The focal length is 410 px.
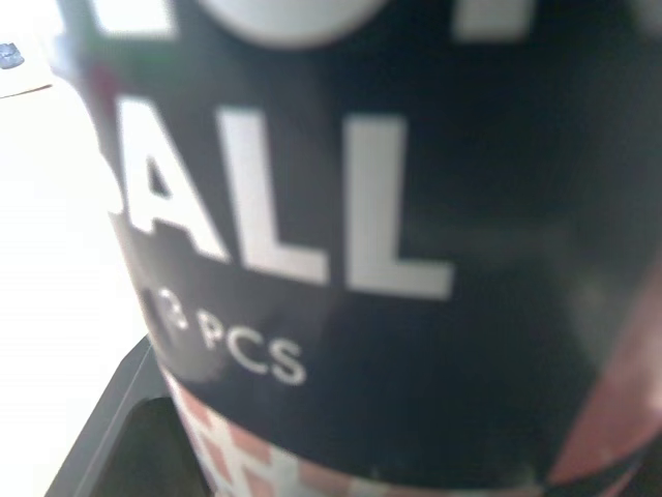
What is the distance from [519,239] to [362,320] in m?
0.024

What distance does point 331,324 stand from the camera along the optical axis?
0.062m

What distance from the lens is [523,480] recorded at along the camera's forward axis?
0.245ft

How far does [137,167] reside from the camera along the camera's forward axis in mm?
62

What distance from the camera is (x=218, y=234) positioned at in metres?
0.061

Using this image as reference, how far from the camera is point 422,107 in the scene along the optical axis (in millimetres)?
47

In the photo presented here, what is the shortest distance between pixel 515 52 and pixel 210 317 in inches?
2.30

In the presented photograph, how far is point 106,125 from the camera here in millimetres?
61

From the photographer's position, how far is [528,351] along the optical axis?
0.059 metres

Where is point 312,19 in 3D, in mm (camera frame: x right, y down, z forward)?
(-2, -24, 44)

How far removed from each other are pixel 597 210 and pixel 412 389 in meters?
0.036

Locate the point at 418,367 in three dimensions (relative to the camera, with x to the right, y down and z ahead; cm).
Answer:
(1.3, 1.8, 6.2)

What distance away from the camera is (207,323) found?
2.80 inches

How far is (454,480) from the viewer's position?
0.244 feet

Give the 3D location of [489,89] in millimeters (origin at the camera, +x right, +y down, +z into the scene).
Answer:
(18, -17, 45)

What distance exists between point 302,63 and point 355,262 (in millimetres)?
26

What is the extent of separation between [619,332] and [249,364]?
5.8cm

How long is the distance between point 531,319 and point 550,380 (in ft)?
0.042
